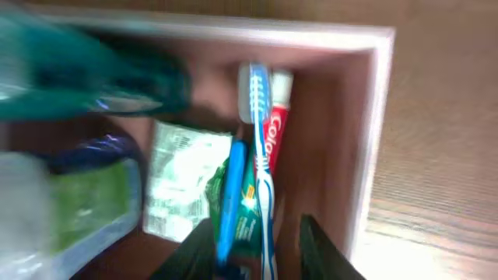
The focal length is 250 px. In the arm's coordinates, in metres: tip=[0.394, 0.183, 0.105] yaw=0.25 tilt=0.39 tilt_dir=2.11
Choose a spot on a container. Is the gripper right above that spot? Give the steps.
Container: at (336, 55)
Going straight down, the gripper lands at: (260, 183)
Offset right in the picture ≈ 0.040 m
Offset up in the picture ≈ 0.075 m
Picture right, in the arm's axes = (cos(yaw), sin(yaw)) = (cos(0.25), sin(0.25)) = (0.969, 0.247)
Picture up, in the arm's axes = (-sin(yaw), cos(yaw)) = (-0.247, 0.969)
Move = offset right * picture right + offset up * picture up = 0.040 * (0.969, 0.247) + 0.075 * (-0.247, 0.969) = (0.020, 0.083) m
New position = tip + move = (0.394, 0.183) + (0.020, 0.083) = (0.414, 0.266) m
Length of the move = sqrt(0.020^2 + 0.083^2) = 0.085 m
Lined up (within 0.02 m)? 0.085 >= 0.02, so no
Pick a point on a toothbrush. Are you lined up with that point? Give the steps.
Toothbrush: at (260, 98)
Going straight down, the gripper lands at: (260, 183)
Offset right in the picture ≈ 0.000 m
Offset up in the picture ≈ 0.057 m
Picture right, in the arm's axes = (cos(yaw), sin(yaw)) = (cos(0.25), sin(0.25)) = (0.969, 0.247)
Picture up, in the arm's axes = (-sin(yaw), cos(yaw)) = (-0.247, 0.969)
Move = offset right * picture right + offset up * picture up = 0.000 * (0.969, 0.247) + 0.057 * (-0.247, 0.969) = (-0.014, 0.055) m
New position = tip + move = (0.394, 0.183) + (-0.014, 0.055) = (0.380, 0.238) m
Length of the move = sqrt((-0.014)^2 + 0.055^2) = 0.057 m
Lined up (within 0.02 m)? 0.057 >= 0.02, so no
